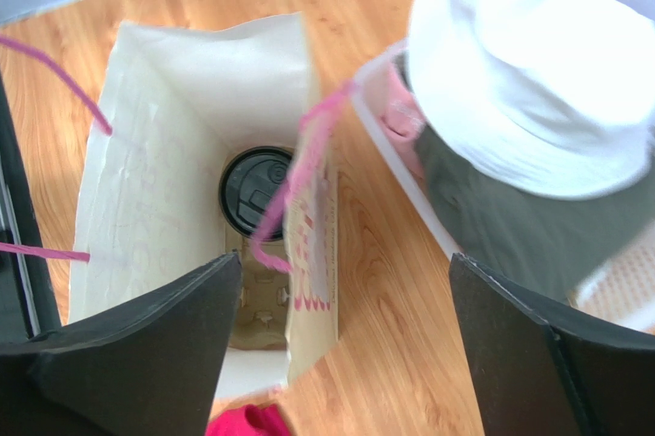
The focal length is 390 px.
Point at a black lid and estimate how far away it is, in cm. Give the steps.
Location: (256, 171)
Opposite edges: (227, 220), (272, 146)
Apparent span = √((272 − 227)² + (220 − 146)²) = 87 px
Actual span ≈ 7.9 cm
Depth = focal length × actual span ÷ apparent span = 390 × 7.9 ÷ 87 = 35.4 cm
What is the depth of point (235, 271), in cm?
14.3
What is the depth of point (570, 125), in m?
0.30
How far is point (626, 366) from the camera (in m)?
0.06
